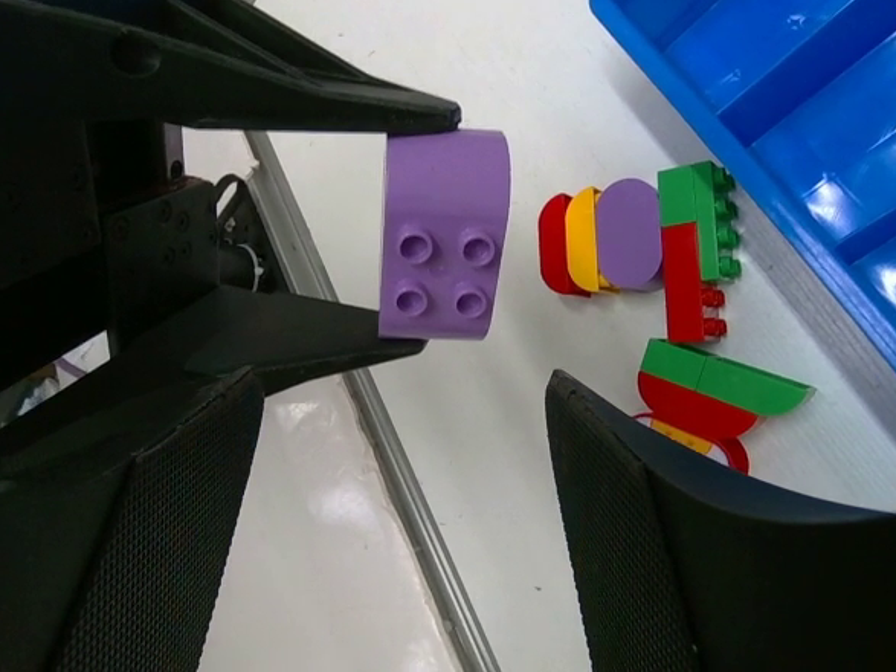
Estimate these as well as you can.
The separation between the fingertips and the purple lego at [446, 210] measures 44 millimetres.
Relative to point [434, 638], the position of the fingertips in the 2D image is higher.
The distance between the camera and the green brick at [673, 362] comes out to 321 millimetres.
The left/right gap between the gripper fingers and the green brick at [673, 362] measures 138 millimetres to the right.
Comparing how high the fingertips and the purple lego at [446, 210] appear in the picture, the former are lower.
